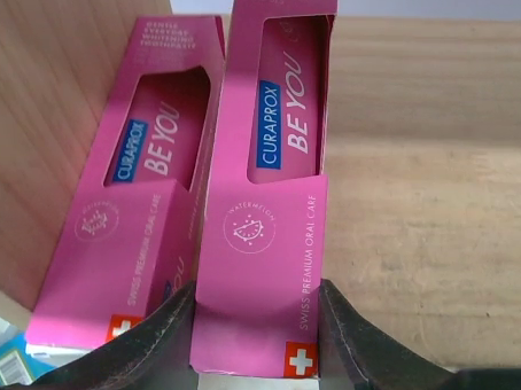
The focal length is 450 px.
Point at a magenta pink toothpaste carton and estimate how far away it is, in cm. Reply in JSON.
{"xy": [255, 329], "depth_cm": 12.4}
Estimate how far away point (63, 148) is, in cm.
15.1
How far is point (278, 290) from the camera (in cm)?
12.7
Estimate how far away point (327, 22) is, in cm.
16.2
